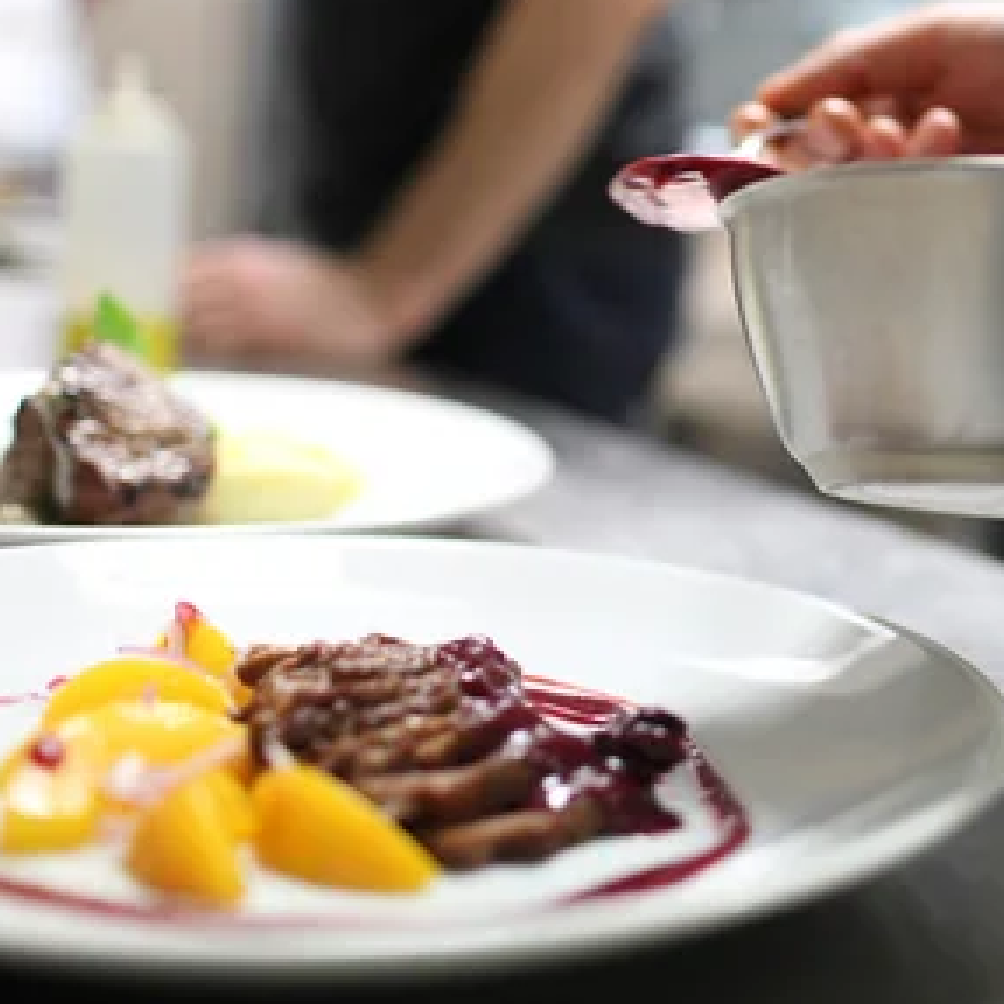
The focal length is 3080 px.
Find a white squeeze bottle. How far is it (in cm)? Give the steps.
Location: (127, 215)
Endpoints: (131, 54), (148, 362)
Size in pixels = √((148 − 131)² + (362 − 54)²) = 308 px
Physical size ≈ 15.5 cm
Distance = focal length × physical size / size in pixels = 3080 × 15.5 / 308 = 155.0 cm
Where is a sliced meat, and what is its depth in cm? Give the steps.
Location: (456, 746)
Endpoints: (236, 669), (673, 820)
Size in pixels = √((673 − 236)² + (820 − 669)²) = 462 px
Physical size ≈ 12.0 cm
Distance = focal length × physical size / size in pixels = 3080 × 12.0 / 462 = 80.0 cm
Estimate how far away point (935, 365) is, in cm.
84.1
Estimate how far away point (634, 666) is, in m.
0.93
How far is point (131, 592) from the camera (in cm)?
93.4
